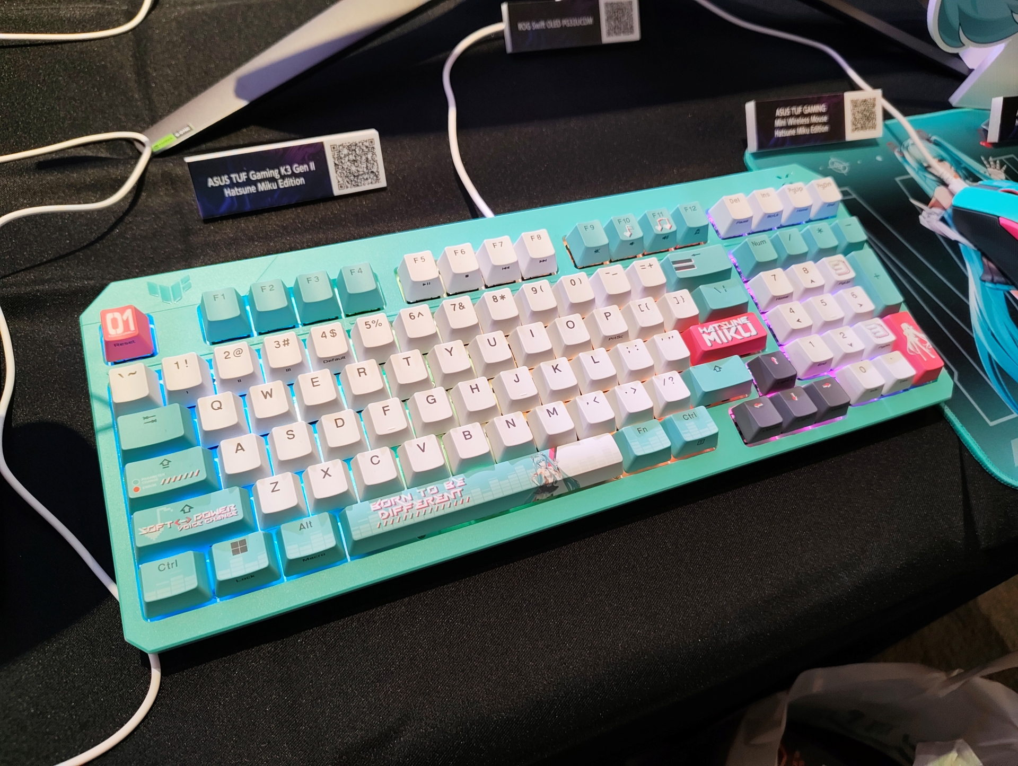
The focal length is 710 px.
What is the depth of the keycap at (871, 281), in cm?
36.7
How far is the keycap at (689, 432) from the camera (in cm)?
31.1
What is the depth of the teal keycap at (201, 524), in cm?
25.8
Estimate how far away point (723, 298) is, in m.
0.341
